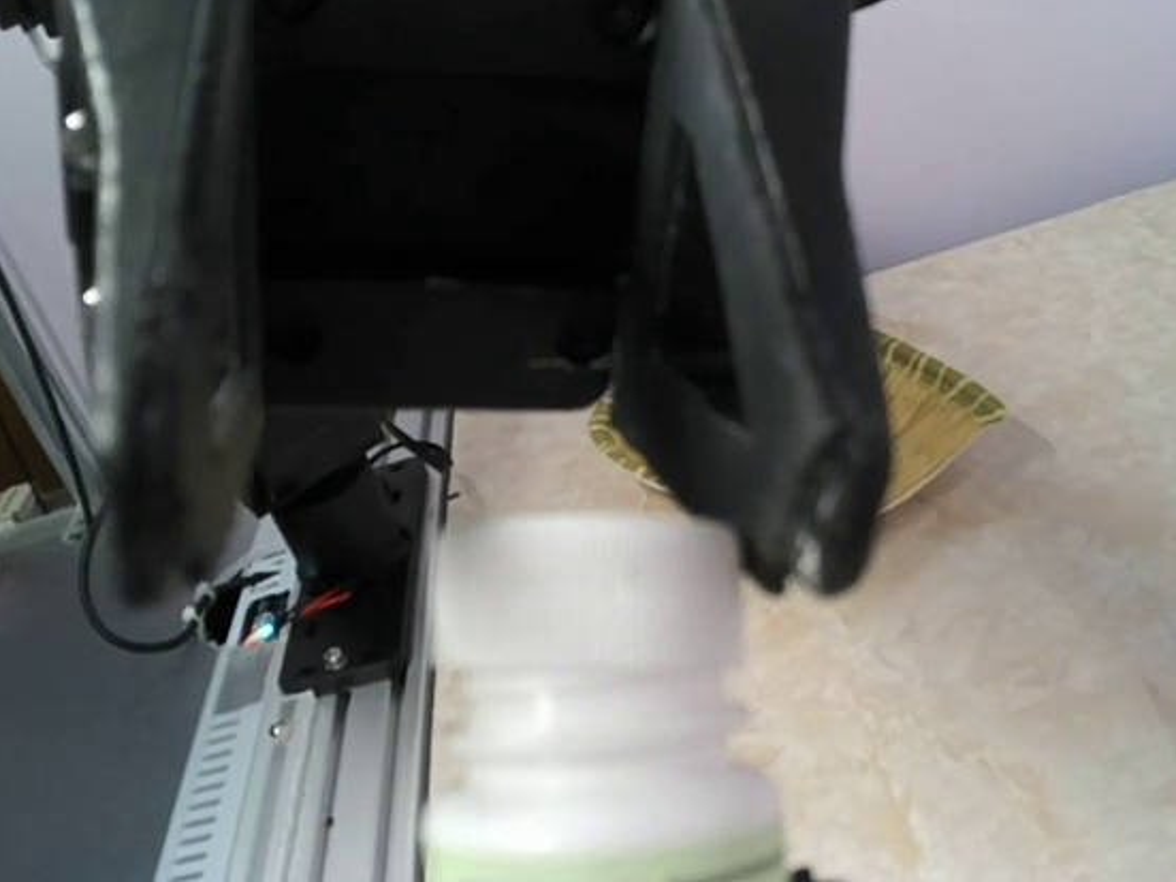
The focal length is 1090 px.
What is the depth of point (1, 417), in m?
0.79
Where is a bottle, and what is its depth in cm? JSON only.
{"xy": [585, 626], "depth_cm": 7.5}
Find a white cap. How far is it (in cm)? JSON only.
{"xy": [538, 592], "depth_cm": 7.6}
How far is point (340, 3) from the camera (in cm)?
12.2
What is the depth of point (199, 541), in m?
0.07
